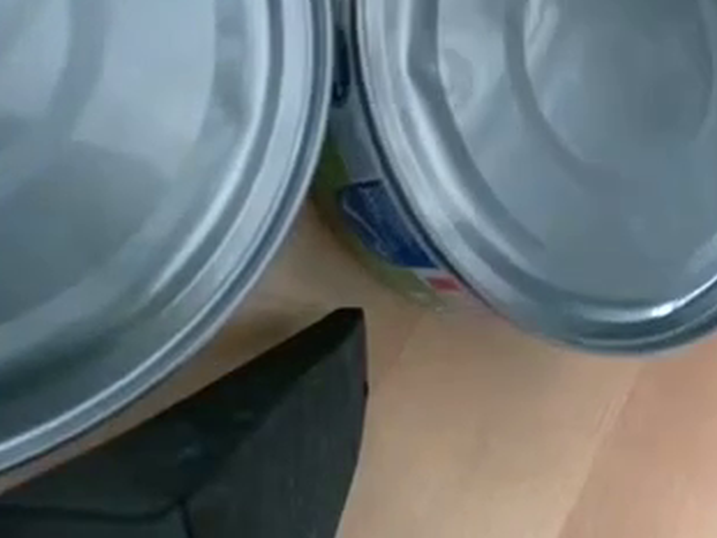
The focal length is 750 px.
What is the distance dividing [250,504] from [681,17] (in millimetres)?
90

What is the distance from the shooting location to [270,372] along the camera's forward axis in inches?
3.43

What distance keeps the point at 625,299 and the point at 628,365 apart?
4.7cm

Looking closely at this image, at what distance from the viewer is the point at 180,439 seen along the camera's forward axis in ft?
0.239

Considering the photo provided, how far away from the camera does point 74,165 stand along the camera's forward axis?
83 millimetres

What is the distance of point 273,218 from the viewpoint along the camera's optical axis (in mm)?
89

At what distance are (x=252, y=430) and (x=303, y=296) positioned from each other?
0.150 feet

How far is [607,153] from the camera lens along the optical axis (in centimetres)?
10.2

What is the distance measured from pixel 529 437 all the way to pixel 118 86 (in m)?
0.091

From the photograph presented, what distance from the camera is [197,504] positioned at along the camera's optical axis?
66 mm

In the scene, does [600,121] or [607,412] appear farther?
[607,412]

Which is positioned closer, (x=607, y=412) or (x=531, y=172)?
(x=531, y=172)

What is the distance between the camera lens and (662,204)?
0.105 meters

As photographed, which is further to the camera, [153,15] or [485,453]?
[485,453]

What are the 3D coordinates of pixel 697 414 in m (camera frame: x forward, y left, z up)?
(0.152, -0.073, -0.032)

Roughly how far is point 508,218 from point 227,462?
46mm

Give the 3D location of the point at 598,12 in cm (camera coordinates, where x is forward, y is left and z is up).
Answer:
(10.1, -3.4, 3.7)

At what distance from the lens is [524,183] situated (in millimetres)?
97

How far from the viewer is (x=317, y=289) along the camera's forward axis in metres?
0.120

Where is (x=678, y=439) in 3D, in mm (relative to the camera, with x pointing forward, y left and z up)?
(150, -68, -36)
